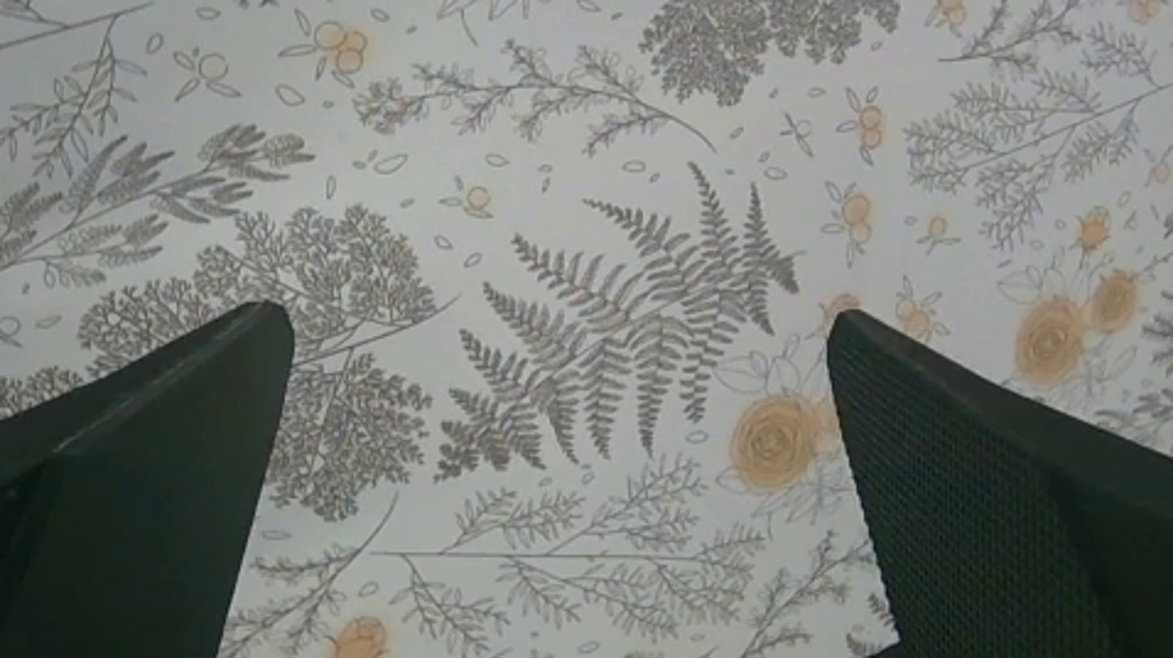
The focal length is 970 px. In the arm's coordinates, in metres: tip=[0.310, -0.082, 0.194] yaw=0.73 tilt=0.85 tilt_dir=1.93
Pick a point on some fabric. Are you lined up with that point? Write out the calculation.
Fabric: pixel (570, 6)
Spot straight below the gripper: (351, 215)
Error right in the image ≈ 0.075 m
Error up in the image ≈ 0.070 m
Image right, in the arm's axes = (cos(yaw), sin(yaw)) = (cos(0.73), sin(0.73)) = (0.745, 0.667)
Image up, in the arm's axes = (-sin(yaw), cos(yaw)) = (-0.667, 0.745)
Move = error right × image right + error up × image up = 0.075 × (0.745, 0.667) + 0.070 × (-0.667, 0.745) = (0.009, 0.102) m
Target = tip + move = (0.310, -0.082) + (0.009, 0.102) = (0.319, 0.020) m
Length of the move = √(0.009² + 0.102²) = 0.102 m
Lined up (within 0.02 m)? 0.102 ≥ 0.02, so no
